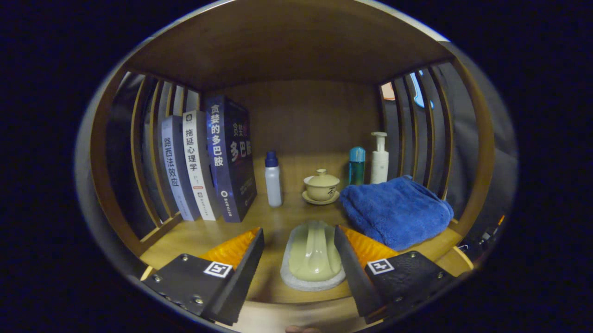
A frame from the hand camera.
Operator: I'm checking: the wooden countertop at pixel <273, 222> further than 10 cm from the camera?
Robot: yes
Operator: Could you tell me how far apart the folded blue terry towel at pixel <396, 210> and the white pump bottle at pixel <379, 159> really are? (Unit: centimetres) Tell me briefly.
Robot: The distance is about 18 cm.
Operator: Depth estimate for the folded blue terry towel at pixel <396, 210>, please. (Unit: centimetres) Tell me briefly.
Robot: Roughly 18 cm from the viewpoint.
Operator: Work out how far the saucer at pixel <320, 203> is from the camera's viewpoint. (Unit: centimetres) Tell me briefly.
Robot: It's 31 cm away.
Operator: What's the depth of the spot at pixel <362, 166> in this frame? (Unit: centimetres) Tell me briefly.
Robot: It's about 31 cm away.
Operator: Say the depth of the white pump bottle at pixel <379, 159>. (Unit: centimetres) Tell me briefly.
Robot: 32 cm or so.
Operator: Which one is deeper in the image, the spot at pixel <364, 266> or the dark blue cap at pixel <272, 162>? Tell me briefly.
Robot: That's the dark blue cap at pixel <272, 162>.
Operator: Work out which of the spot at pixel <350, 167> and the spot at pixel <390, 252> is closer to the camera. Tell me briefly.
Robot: The spot at pixel <390, 252> is nearer the lens.
